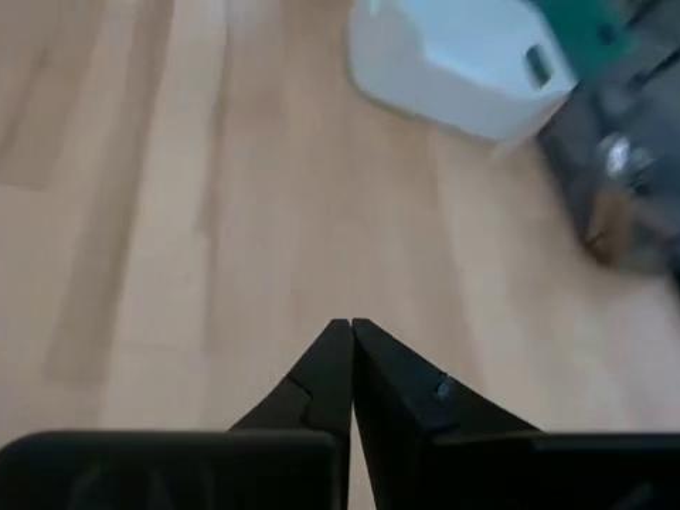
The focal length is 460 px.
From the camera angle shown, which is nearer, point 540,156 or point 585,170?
point 585,170

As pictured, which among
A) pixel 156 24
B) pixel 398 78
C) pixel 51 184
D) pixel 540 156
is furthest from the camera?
pixel 540 156

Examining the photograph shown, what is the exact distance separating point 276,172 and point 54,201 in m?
0.142

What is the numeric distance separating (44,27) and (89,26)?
1.16 inches

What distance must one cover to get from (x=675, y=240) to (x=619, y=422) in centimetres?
18.0

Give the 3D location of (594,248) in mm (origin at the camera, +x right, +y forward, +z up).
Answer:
(242, 454, 6)

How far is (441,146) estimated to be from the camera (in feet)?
1.425

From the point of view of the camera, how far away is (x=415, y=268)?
13.33 inches

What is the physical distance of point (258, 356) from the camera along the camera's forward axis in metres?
0.246

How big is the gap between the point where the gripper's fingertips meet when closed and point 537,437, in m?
0.074

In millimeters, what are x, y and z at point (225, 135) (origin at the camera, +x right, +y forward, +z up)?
(-80, 314, 84)

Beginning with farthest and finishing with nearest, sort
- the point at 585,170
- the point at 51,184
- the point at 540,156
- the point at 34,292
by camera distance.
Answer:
1. the point at 540,156
2. the point at 585,170
3. the point at 51,184
4. the point at 34,292

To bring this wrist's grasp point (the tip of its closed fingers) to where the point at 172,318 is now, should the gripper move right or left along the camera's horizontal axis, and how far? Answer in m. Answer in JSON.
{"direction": "left", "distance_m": 0.090}

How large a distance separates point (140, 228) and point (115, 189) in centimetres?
2.9

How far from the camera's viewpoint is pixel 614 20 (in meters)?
0.645

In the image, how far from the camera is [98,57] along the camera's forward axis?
293mm

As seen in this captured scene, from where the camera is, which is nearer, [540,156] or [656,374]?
[656,374]

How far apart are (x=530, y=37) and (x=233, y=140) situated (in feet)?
1.150

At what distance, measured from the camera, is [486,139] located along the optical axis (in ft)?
1.526

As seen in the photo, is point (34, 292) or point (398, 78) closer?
point (34, 292)

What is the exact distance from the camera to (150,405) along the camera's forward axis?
8.18 inches

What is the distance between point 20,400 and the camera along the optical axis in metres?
0.184

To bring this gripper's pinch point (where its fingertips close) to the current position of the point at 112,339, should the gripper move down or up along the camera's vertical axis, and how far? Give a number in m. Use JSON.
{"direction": "down", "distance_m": 0.022}

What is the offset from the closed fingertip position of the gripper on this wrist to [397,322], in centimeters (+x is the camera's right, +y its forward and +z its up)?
(3.5, 19.5, -2.6)

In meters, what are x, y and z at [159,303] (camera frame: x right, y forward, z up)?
(-0.095, 0.234, -0.026)

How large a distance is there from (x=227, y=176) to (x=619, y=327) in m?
0.368

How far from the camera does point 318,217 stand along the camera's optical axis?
31.7 centimetres
